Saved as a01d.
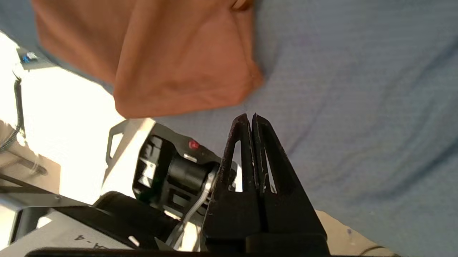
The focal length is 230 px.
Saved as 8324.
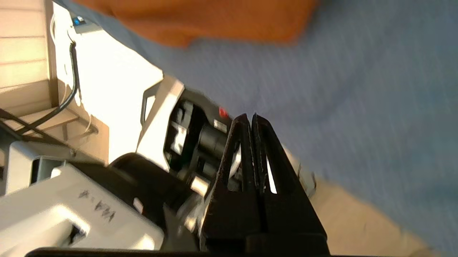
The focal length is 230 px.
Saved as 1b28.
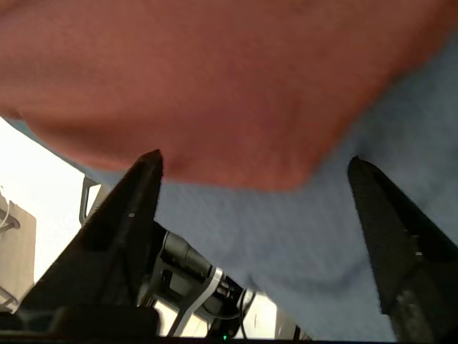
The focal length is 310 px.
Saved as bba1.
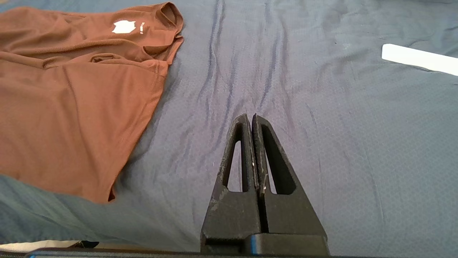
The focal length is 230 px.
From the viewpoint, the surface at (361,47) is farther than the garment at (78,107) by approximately 6.3 cm.
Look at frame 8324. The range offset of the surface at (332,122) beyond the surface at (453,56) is 5.1 cm.
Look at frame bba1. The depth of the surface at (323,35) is 49.5 cm.
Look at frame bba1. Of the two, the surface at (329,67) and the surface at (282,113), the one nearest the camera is the surface at (282,113).
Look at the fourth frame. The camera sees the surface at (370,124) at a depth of 36.3 cm.
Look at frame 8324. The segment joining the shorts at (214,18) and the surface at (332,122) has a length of 11.8 cm.
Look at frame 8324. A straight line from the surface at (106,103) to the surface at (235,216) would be 140.5 cm long.
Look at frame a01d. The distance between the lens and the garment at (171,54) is 25.5 cm.
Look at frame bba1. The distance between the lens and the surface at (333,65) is 44.1 cm.
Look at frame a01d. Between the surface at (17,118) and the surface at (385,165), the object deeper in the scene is the surface at (17,118).
